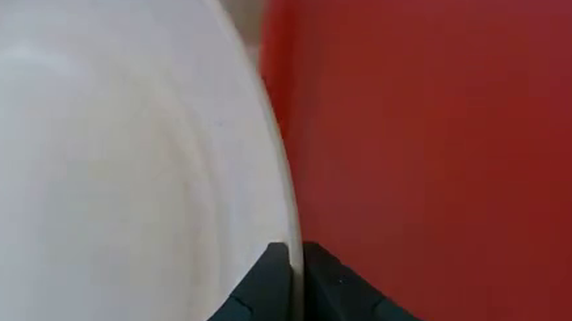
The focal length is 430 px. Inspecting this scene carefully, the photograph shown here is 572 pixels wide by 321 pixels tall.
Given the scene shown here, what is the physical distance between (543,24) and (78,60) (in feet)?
0.958

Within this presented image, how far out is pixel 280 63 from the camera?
295 mm

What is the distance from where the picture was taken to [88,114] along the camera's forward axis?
146 millimetres

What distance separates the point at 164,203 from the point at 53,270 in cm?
4.9

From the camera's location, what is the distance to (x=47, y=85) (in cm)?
15.0

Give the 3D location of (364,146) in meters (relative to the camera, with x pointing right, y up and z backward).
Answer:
(0.048, 0.009, -0.270)

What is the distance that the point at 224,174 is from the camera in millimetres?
130

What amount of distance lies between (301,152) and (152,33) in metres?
0.149

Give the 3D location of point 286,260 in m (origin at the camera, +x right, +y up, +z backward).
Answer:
(0.000, -0.022, -0.092)

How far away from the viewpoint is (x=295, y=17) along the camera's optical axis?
0.313 metres

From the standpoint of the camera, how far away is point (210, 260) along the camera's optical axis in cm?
13.3

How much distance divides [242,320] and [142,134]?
0.312ft

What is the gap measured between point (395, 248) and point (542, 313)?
0.263 ft

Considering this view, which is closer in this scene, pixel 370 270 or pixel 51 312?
pixel 51 312

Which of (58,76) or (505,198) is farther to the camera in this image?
(505,198)

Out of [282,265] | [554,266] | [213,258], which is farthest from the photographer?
[554,266]

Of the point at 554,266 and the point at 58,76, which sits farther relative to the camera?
the point at 554,266

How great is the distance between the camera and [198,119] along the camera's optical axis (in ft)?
0.436

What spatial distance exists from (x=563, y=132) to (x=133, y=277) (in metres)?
0.261

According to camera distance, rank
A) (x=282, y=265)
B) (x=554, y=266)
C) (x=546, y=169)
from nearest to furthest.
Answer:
(x=282, y=265) < (x=554, y=266) < (x=546, y=169)

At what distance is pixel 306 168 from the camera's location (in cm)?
26.5

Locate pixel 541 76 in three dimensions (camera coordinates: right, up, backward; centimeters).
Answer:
(16.2, 5.3, -28.4)

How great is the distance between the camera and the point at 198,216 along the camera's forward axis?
13.6 centimetres
